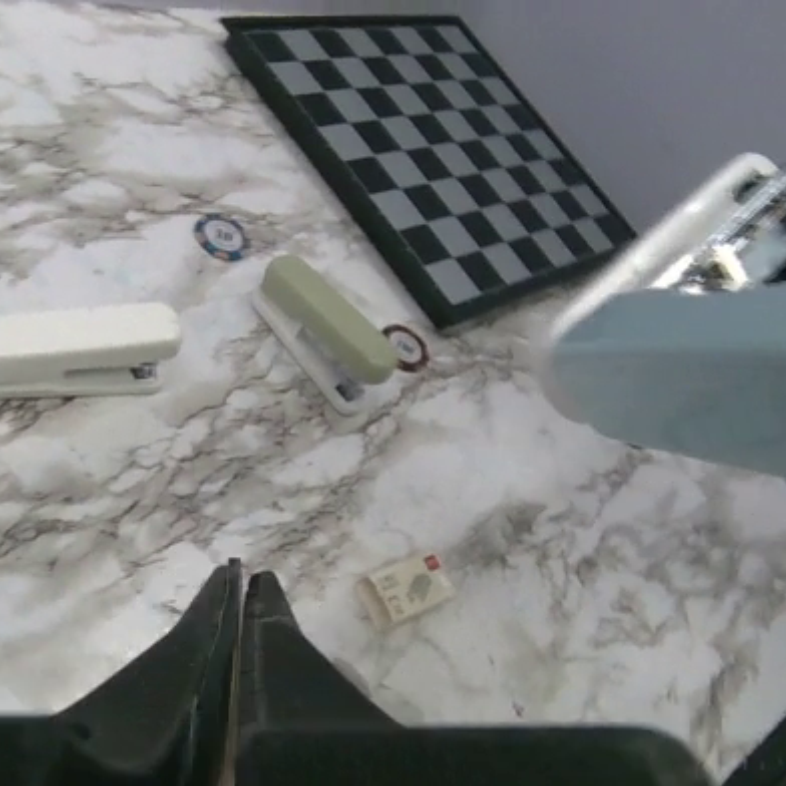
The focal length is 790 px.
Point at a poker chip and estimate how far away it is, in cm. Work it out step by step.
Position in the image: (217, 231)
Endpoints: (194, 226), (245, 247)
Apparent size = √((245 - 194)² + (247 - 226)²) = 55 px
True size ≈ 3.6 cm
Distance from the camera = focal length · true size / apparent size = 790 · 3.6 / 55 = 51.7 cm
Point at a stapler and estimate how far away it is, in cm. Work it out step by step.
Position in the image: (79, 351)
Endpoints: (74, 309), (76, 396)
Apparent size = √((76 - 74)² + (396 - 309)²) = 87 px
True size ≈ 4.7 cm
Distance from the camera = focal length · true size / apparent size = 790 · 4.7 / 87 = 42.7 cm
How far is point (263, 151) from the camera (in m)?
0.60
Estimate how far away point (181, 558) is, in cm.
41.0
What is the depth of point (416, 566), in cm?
45.1
